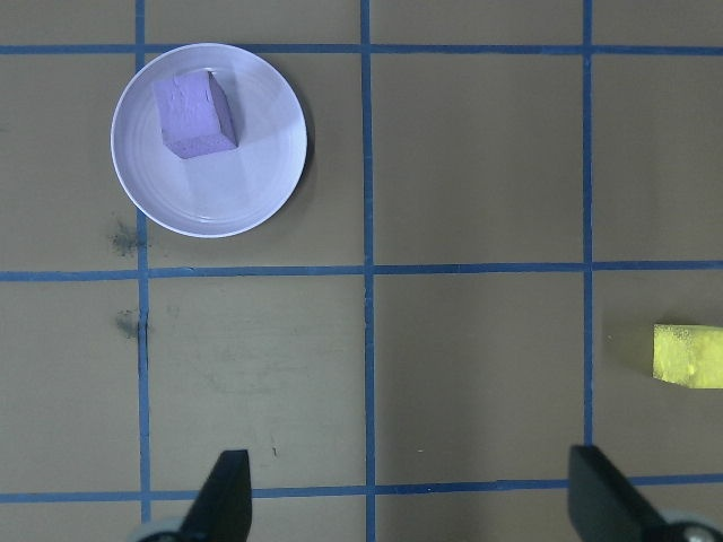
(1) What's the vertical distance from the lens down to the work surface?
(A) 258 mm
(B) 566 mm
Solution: B
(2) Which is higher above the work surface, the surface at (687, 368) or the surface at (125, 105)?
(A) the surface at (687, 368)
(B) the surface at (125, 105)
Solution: A
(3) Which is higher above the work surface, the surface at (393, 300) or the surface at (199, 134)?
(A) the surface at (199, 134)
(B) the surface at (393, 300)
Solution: A
